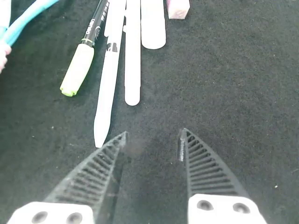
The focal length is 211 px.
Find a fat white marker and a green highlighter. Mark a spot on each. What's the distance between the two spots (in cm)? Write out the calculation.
Fat white marker: at (153, 23), depth: about 17.4 cm
Green highlighter: at (77, 70), depth: about 15.8 cm
Difference across the image: about 7.0 cm
Depth difference = 17.4 - 15.8 = 1.6 cm
Total distance = sqrt(difference across the image^2 + depth difference^2) = sqrt(7.0^2 + 1.6^2) = 7.2 cm
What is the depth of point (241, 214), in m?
0.073
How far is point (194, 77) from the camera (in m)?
0.182
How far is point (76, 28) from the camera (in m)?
0.176
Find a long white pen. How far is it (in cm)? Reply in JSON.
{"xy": [108, 79], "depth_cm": 16.1}
